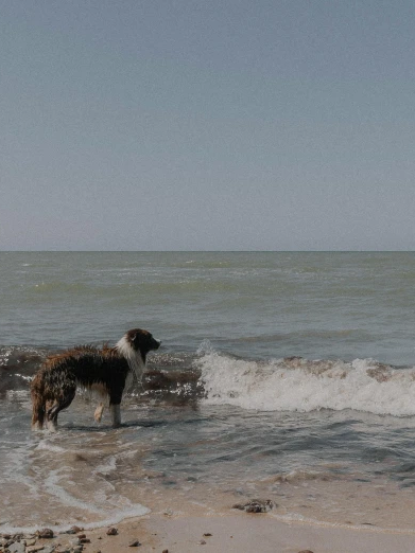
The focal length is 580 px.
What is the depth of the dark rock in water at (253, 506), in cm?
500.0
